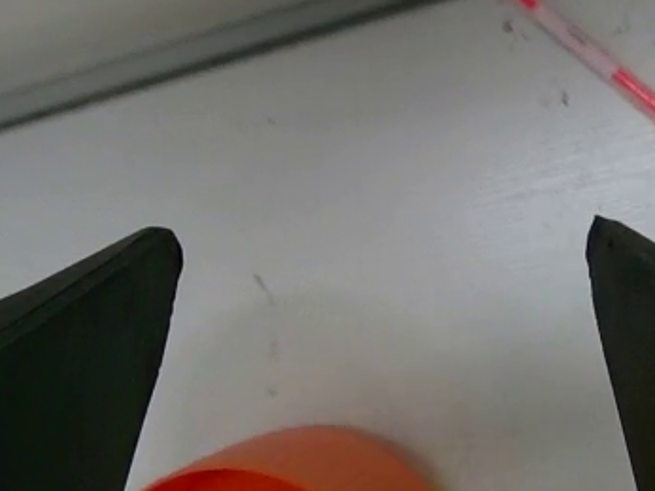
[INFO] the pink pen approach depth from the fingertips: 190 millimetres.
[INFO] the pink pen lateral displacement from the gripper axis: 75 millimetres to the right.
